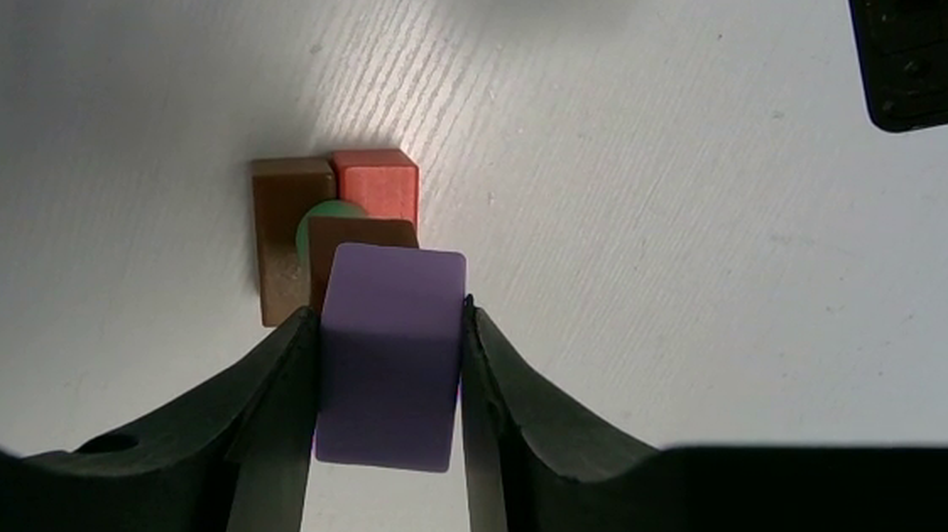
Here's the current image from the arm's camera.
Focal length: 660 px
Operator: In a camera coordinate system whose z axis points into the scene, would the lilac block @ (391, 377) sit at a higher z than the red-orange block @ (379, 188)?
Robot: no
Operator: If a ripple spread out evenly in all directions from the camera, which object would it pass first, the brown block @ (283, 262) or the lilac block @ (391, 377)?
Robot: the lilac block
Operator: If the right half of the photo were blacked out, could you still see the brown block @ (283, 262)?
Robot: yes
